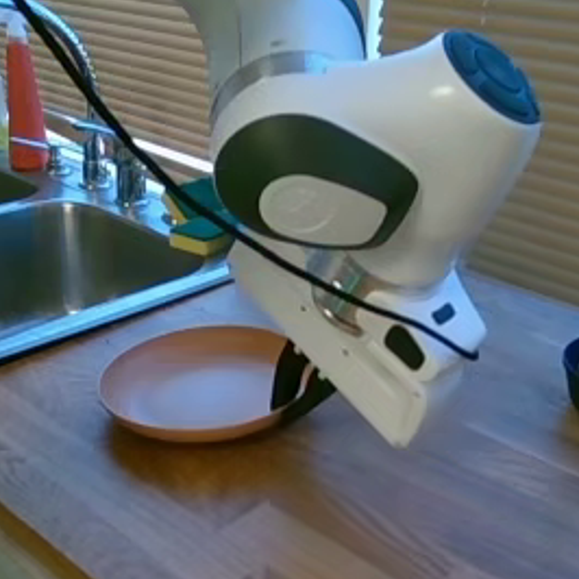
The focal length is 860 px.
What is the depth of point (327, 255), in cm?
54.4
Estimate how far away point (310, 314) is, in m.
0.611
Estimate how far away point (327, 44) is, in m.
0.463
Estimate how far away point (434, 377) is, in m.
0.538
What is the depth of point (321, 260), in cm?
55.2
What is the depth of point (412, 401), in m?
0.575
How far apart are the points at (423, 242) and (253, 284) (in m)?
0.174
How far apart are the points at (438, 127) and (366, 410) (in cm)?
22.5
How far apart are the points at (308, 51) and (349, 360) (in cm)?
21.7
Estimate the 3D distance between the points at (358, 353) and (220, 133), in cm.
19.9
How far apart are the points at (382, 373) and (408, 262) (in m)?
0.100
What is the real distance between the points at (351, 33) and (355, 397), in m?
0.241
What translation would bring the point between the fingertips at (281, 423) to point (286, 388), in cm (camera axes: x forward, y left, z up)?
-4.1, -0.3, 2.8
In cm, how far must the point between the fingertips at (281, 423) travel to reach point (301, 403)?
5.1
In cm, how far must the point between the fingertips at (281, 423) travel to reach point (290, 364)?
7.4
